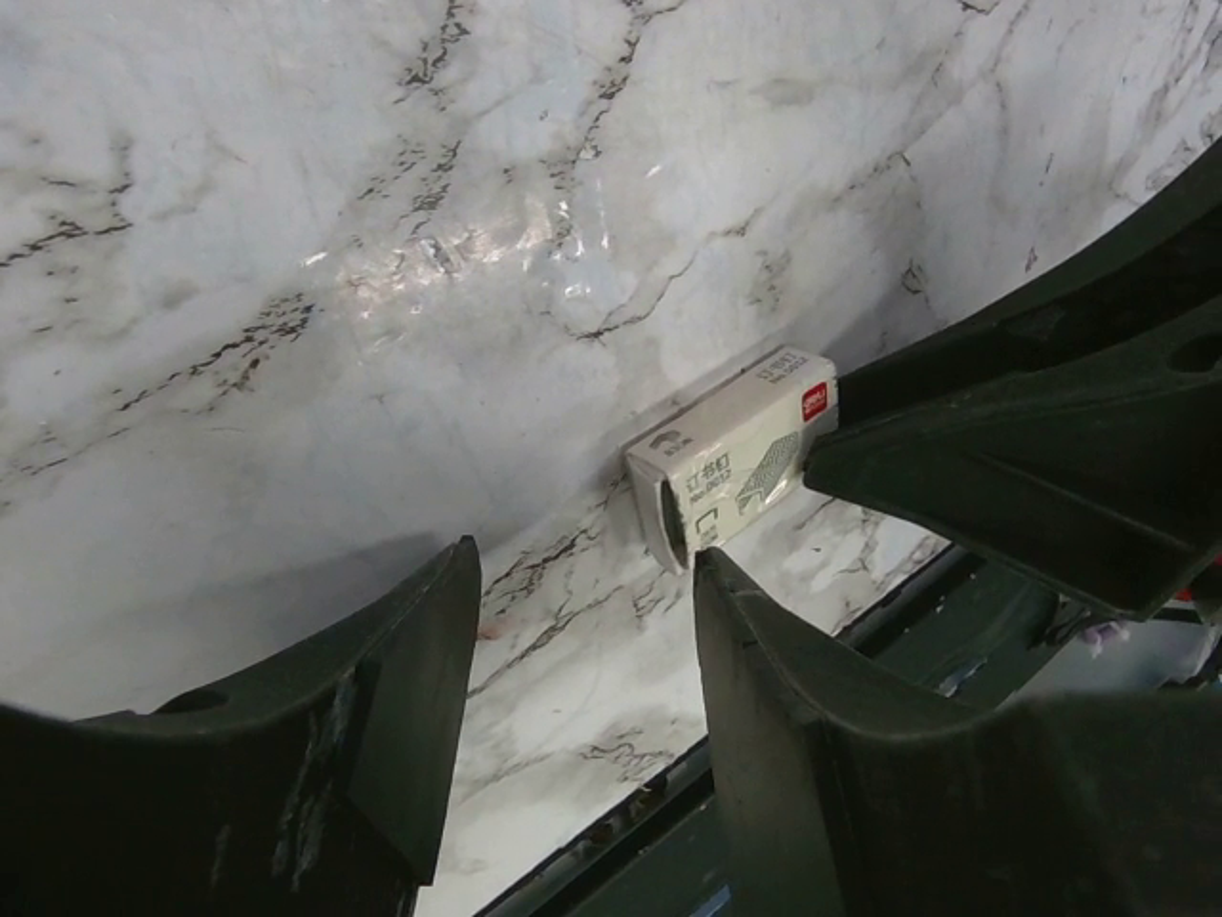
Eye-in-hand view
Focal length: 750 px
From the image, the width of the small white box at (715, 467) is estimated at 3.2 cm.
At its longest, the small white box at (715, 467) measures roughly 5.8 cm.
